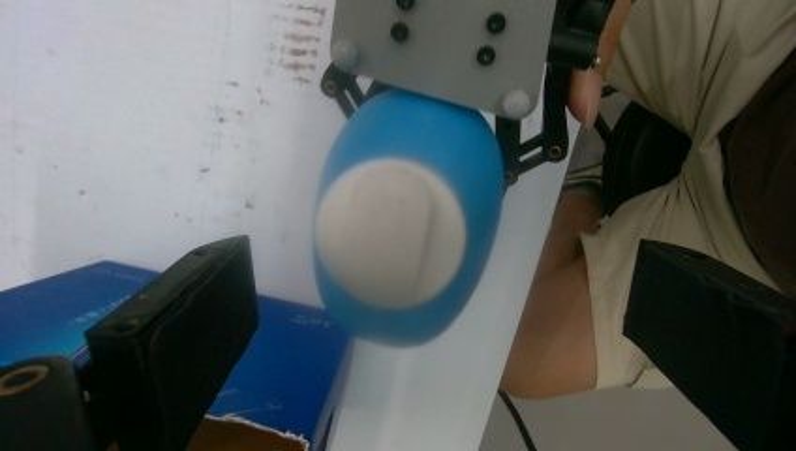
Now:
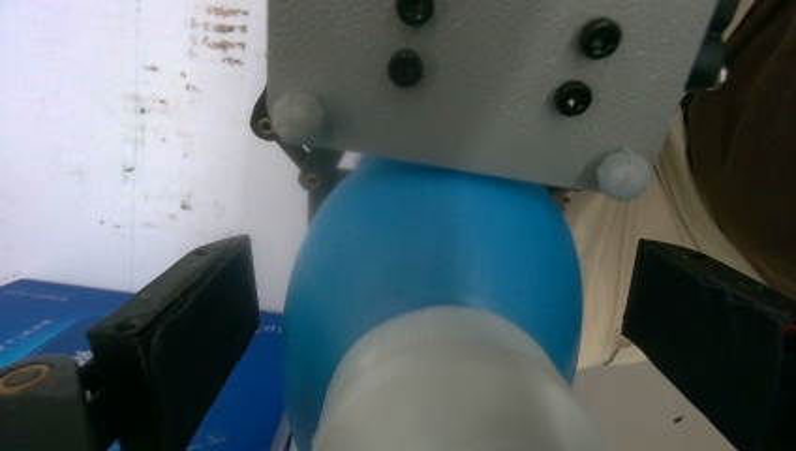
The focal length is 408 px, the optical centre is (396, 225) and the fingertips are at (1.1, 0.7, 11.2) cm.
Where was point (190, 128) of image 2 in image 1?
[260, 137]
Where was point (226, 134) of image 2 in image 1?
[290, 143]
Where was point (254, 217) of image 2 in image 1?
[304, 218]
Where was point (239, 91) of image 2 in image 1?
[305, 106]
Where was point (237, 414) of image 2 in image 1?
[288, 387]
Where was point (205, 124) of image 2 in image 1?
[273, 134]
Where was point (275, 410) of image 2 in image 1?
[327, 376]
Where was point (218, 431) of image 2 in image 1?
[274, 399]
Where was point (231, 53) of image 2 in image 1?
[302, 73]
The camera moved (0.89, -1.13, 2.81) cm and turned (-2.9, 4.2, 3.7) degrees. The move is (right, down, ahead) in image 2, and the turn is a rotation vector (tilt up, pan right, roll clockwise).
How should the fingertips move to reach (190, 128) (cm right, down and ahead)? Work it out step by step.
Match in image 1: (260, 137)
Lens distortion: small
Without the rotation = (260, 137) rotated by (2.9, -4.2, -3.7) degrees = (218, 123)
Shift in x = 218 − 190 = 28 px
Pixels from centre = 218 − 396 = -178 px
Depth = (focal length × move right − pixels from centre × move ahead) / shift = (408 × 0.89 − (-178) × 2.81) / 28 = (363.12 − (-500.18)) / 28 = 863.3 / 28 = 30.8 cm
Right of the camera ≈ -15.7 cm
Down from the camera ≈ -7.4 cm
Offset = (right, down, depth) − fingertips = (-15.7, -7.4, 30.8) − (1.1, 0.7, 11.2) = (-16.8, -8.1, 19.6) cm
Is that point where the fingertips would close? no
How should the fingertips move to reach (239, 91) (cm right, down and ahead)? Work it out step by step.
Match in image 1: (305, 106)
Lens distortion: small
Without the rotation = (305, 106) rotated by (2.9, -4.2, -3.7) degrees = (263, 88)
Shift in x = 263 − 239 = 24 px
Pixels from centre = 263 − 396 = -133 px
Depth = (focal length × move right − pixels from centre × move ahead) / shift = (408 × 0.89 − (-133) × 2.81) / 24 = (363.12 − (-373.73)) / 24 = 736.85 / 24 = 30.7 cm
Right of the camera = (x − centre x) × depth / focal length = (239 − 396) × 30.7 / 408 = -11.8 cm
Down from the camera = (y − centre y) × depth / focal length = (91 − 225) × 30.7 / 408 = -10.1 cm
Offset = (right, down, depth) − fingertips = (-11.8, -10.1, 30.7) − (1.1, 0.7, 11.2) = (-12.9, -10.8, 19.5) cm
Is that point where the fingertips would close? no
